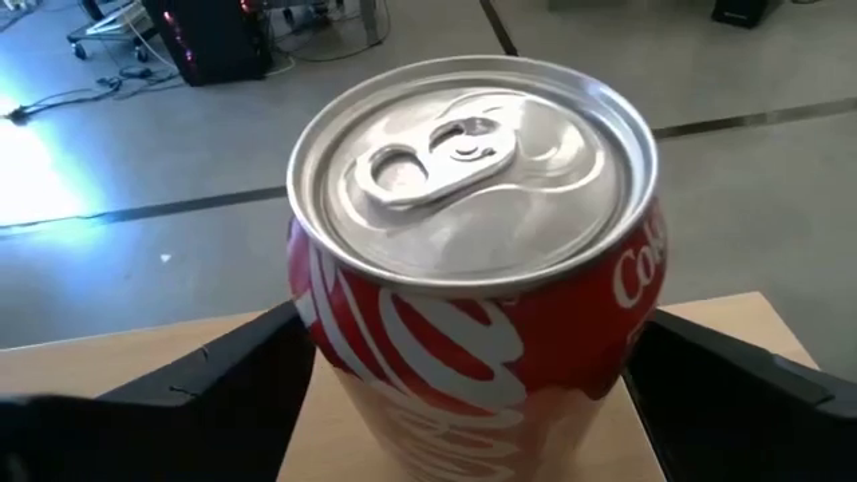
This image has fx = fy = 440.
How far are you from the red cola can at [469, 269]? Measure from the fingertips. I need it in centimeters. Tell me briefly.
From the end effector fingertips to the red cola can at [469, 269] it is 4.0 centimeters.
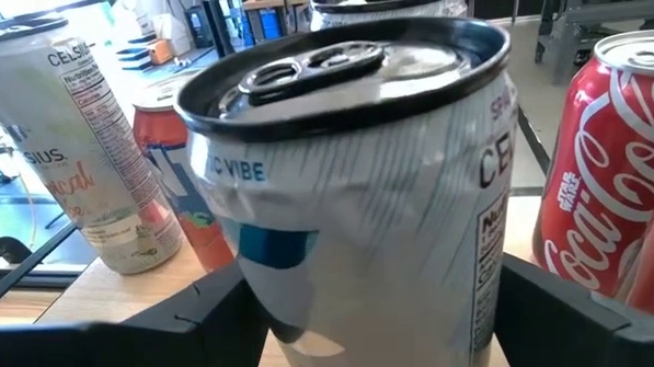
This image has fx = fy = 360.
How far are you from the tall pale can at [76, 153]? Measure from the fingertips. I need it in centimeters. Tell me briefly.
From the end effector fingertips to the tall pale can at [76, 153] it is 18.3 centimeters.
